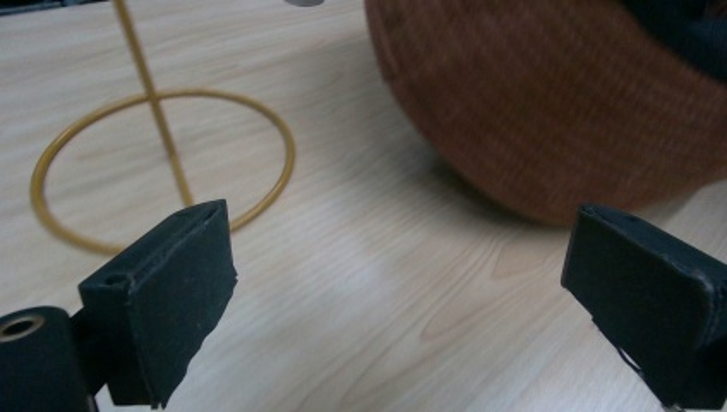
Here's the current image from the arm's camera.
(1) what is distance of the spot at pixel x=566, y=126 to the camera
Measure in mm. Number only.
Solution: 179
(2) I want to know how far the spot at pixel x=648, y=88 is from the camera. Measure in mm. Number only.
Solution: 158
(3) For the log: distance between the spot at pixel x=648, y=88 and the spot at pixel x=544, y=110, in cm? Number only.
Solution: 4.1
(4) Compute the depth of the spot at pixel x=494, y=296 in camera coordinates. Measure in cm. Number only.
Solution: 20.0
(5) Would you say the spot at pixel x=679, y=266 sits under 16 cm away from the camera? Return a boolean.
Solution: true
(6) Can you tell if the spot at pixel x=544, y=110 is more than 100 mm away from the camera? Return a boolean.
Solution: true
